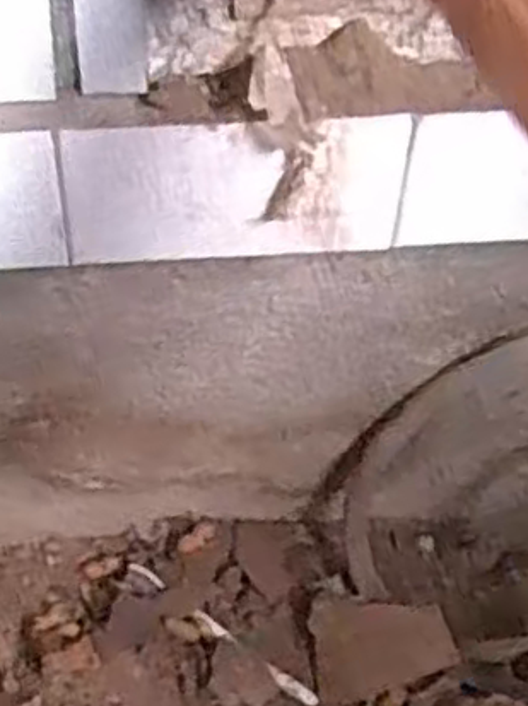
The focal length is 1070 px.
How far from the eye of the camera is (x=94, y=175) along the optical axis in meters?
0.458

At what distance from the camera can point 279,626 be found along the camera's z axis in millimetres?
719

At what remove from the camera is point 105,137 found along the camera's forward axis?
1.461ft

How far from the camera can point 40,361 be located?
23.54 inches

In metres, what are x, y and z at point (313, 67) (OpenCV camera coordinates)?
(0.019, -0.115, 0.443)

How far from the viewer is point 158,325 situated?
0.583m

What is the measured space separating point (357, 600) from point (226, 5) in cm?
42.9

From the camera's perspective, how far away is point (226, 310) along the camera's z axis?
1.893ft

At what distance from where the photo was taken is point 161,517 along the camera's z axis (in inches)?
28.81

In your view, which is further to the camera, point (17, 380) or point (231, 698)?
point (231, 698)

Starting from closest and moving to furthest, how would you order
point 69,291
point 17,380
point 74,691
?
point 69,291 → point 17,380 → point 74,691

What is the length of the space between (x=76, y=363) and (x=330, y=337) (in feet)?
0.474

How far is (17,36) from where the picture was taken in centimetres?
42.0

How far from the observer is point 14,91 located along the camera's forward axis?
0.435 meters

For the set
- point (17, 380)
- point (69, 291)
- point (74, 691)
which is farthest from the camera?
point (74, 691)

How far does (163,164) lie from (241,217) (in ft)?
0.150

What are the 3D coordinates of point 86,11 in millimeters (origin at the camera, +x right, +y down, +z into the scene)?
(-69, -131, 413)

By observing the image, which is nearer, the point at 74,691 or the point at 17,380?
the point at 17,380

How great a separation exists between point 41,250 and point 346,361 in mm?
211

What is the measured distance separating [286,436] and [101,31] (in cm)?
32.3

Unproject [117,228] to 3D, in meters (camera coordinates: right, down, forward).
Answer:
(-0.067, -0.056, 0.482)

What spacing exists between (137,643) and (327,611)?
0.130m
